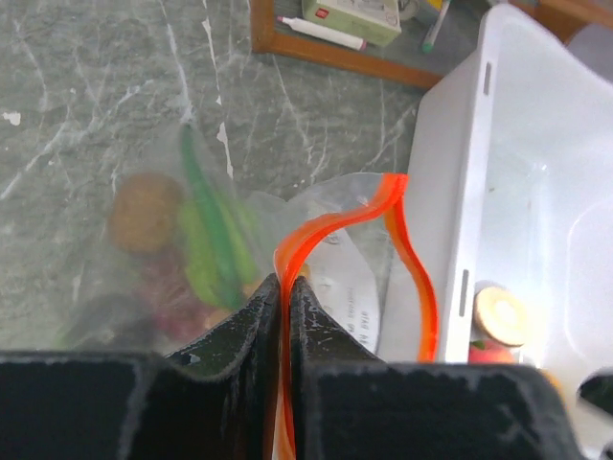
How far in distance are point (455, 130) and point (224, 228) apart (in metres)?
0.249

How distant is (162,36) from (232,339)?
408 millimetres

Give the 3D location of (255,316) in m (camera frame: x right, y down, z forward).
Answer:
(-0.012, 0.021, 0.100)

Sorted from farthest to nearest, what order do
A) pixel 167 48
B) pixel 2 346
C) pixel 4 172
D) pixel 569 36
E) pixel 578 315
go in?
1. pixel 569 36
2. pixel 578 315
3. pixel 167 48
4. pixel 4 172
5. pixel 2 346

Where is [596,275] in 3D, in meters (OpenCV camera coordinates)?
(0.372, 0.058, 0.528)

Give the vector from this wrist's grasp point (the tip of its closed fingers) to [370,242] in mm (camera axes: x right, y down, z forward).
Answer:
(79, -4, 322)

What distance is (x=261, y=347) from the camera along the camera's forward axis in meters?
0.088

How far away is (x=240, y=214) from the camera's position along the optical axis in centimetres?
40.9

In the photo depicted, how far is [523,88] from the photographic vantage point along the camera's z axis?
1.631 feet

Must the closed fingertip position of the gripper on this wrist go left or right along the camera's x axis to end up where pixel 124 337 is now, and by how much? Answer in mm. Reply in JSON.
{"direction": "left", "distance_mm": 145}

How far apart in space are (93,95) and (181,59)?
0.094 m

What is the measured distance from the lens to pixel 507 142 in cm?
58.9

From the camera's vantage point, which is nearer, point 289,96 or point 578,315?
point 289,96

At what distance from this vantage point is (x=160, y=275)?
0.366 m

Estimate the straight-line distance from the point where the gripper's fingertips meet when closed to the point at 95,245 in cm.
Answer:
26.3

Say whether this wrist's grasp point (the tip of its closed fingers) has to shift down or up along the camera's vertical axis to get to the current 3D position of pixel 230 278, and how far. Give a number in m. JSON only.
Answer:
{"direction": "down", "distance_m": 0.027}

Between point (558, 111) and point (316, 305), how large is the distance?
1.806 ft

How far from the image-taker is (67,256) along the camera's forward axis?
33.8cm

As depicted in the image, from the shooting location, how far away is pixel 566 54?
17.90 inches

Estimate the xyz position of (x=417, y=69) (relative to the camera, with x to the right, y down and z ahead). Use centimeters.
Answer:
(14.0, -20.4, 52.7)

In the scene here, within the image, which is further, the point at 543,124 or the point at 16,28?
the point at 543,124

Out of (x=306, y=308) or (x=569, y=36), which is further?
(x=569, y=36)

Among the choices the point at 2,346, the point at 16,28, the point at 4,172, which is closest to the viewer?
the point at 2,346

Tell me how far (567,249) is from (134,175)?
0.559m

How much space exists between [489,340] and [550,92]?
1.003ft

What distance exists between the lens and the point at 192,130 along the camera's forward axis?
1.327ft

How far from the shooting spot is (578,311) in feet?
1.746
